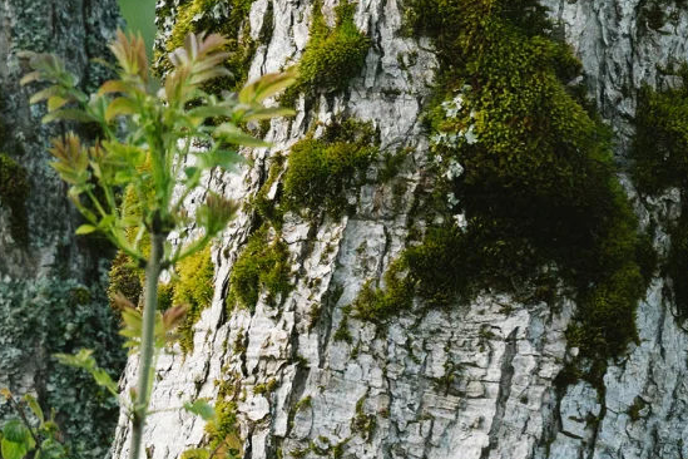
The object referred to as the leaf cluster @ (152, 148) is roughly 15.6 cm long.
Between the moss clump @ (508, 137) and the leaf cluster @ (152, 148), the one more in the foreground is the leaf cluster.
